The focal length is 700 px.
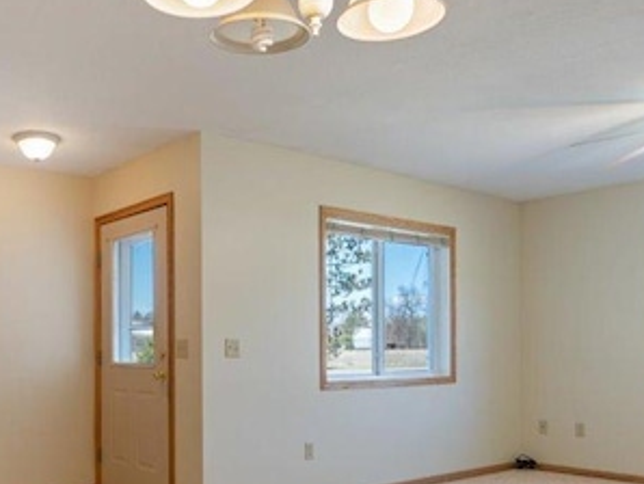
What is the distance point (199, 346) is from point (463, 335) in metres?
2.87

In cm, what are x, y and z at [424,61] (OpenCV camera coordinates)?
(46, -84, 373)

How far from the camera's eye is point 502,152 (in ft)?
18.1

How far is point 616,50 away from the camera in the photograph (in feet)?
12.4

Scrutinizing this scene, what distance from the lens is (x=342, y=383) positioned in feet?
17.5

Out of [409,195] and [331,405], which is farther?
[409,195]

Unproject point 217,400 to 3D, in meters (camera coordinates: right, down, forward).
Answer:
(-0.68, 1.03, 4.43)

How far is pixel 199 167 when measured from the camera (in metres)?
4.59

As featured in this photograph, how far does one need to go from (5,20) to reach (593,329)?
5.55 meters

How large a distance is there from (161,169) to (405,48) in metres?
2.02

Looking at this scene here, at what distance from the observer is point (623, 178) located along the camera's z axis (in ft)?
21.4

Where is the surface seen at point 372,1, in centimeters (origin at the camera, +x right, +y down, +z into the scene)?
(11, -62, 204)

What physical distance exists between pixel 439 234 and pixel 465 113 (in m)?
1.97

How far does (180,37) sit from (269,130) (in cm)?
152

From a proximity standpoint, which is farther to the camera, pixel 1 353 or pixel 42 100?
pixel 1 353

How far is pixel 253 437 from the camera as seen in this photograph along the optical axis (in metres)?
4.61

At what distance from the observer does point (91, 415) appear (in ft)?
17.2

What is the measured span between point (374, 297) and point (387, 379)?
2.21 ft

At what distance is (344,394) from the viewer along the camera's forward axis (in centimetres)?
531

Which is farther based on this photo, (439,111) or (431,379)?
(431,379)

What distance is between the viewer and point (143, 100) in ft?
13.1

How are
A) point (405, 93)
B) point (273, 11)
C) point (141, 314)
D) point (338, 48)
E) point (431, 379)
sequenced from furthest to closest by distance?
point (431, 379), point (141, 314), point (405, 93), point (338, 48), point (273, 11)

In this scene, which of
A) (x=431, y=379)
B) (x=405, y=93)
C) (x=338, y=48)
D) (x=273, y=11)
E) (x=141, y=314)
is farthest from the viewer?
(x=431, y=379)
